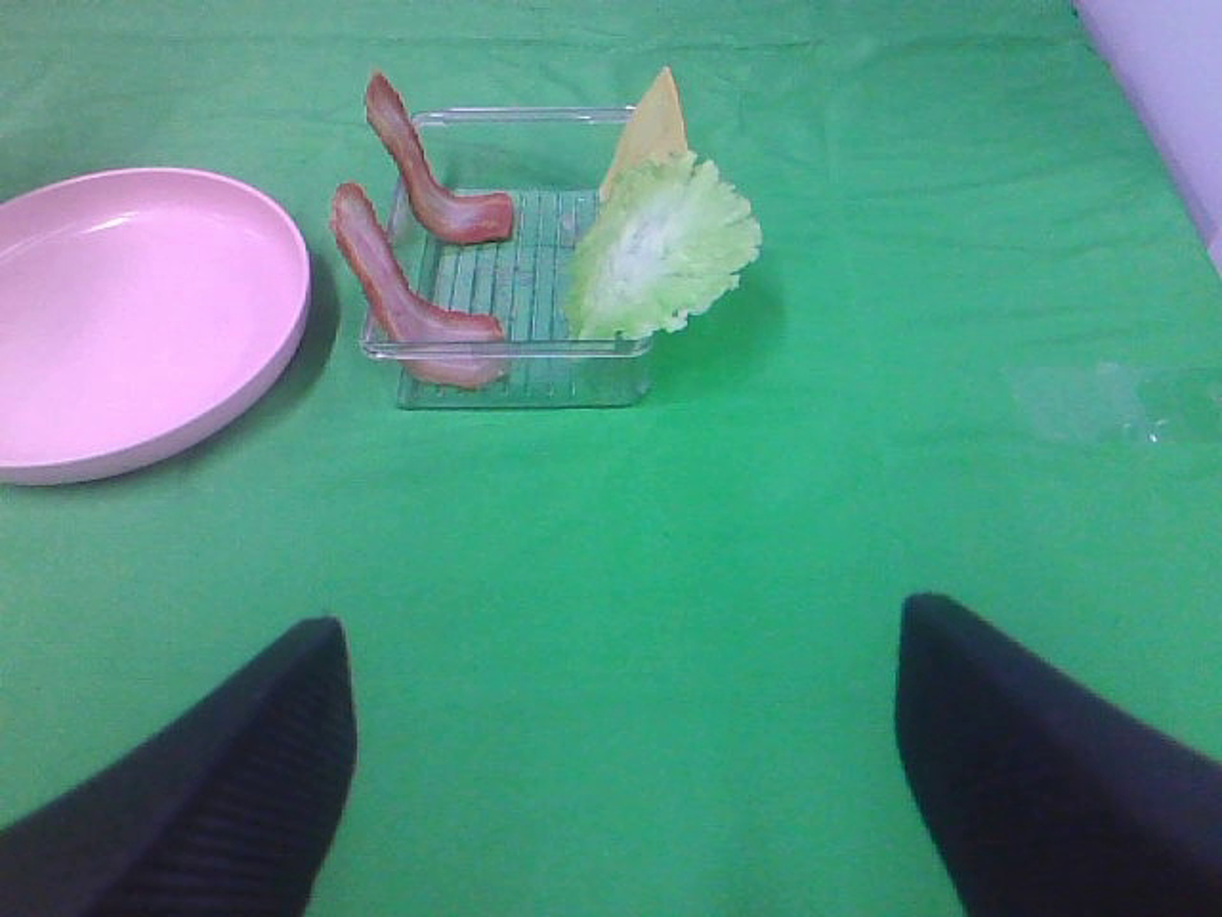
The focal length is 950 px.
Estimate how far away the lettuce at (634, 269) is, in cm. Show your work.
Physical size ≈ 10.3 cm
Endpoints: (569, 328), (728, 185)
Apparent size = √((728 - 569)² + (328 - 185)²) = 214 px
Depth = focal length × physical size / apparent size = 950 × 10.3 / 214 = 45.7 cm
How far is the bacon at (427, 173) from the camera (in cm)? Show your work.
Physical size ≈ 9.6 cm
Endpoints: (366, 115), (496, 239)
Apparent size = √((496 - 366)² + (239 - 115)²) = 180 px
Depth = focal length × physical size / apparent size = 950 × 9.6 / 180 = 50.7 cm
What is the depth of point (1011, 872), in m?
0.093
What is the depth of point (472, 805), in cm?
33.9
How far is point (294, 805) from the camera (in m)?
0.099
